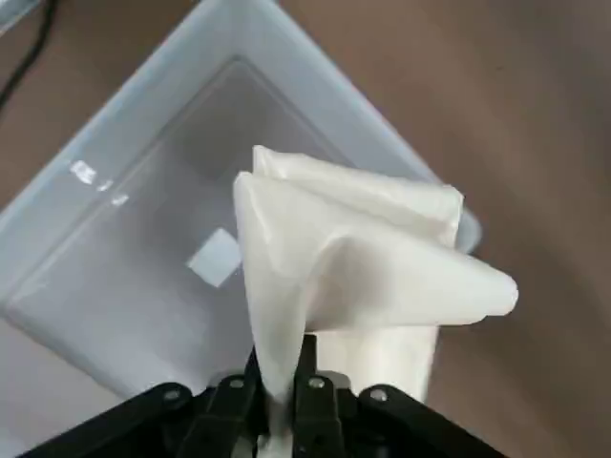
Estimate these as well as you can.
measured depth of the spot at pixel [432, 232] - 16cm
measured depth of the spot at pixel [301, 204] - 13cm
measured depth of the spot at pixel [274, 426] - 12cm
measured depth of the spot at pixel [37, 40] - 29cm
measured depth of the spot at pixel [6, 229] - 23cm
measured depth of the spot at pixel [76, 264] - 32cm
